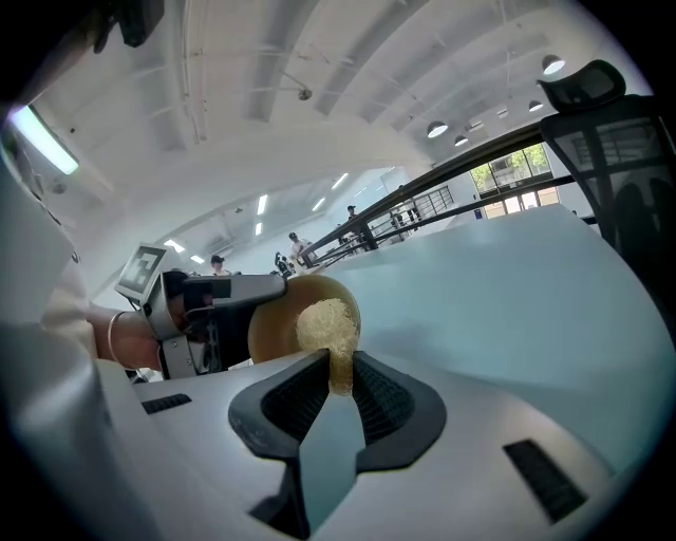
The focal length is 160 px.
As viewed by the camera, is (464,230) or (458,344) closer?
(458,344)

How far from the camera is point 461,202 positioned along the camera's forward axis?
20.082ft

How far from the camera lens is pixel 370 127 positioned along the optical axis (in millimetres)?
3803

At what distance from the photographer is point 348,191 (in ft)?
21.956

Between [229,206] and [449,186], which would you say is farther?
[449,186]

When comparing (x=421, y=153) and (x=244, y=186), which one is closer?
(x=244, y=186)

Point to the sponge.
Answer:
[326, 323]

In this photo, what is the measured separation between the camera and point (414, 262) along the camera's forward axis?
48.1cm

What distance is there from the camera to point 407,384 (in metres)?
0.062

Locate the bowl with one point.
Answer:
[273, 328]

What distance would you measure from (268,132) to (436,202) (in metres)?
6.562

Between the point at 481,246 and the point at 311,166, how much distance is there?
3.683 metres

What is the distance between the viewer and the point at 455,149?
191.87 inches

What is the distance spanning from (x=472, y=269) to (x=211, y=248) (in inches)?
287.51

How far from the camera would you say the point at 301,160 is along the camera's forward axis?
2.910 m

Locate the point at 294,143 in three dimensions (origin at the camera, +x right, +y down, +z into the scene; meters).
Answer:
(-0.895, -2.736, 2.736)

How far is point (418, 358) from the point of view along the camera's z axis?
0.170 metres

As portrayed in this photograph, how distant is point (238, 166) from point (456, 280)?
11.123 ft

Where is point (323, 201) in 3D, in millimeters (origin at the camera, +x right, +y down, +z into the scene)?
(-588, -3252, 6808)
